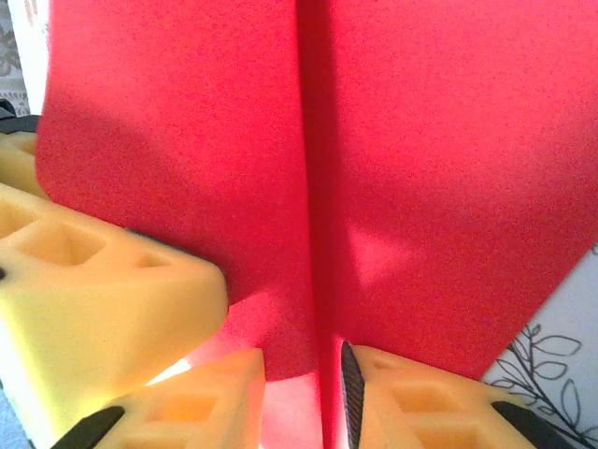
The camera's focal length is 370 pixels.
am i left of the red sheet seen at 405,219 Yes.
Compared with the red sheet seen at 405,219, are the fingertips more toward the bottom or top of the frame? Bottom.
